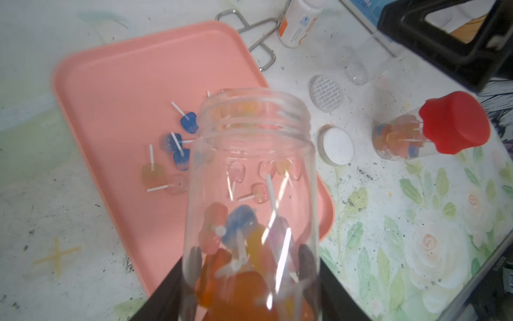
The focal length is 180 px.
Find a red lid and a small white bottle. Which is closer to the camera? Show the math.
Red lid: at (457, 125), depth ~ 20.2 cm
Small white bottle: at (303, 10), depth ~ 24.4 cm
Compare the depths: 20.2 < 24.4
Closer to the camera: red lid
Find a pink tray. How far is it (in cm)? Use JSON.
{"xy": [115, 83], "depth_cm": 20.8}
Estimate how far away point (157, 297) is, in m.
0.061
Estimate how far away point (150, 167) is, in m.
0.195
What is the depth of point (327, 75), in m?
0.308
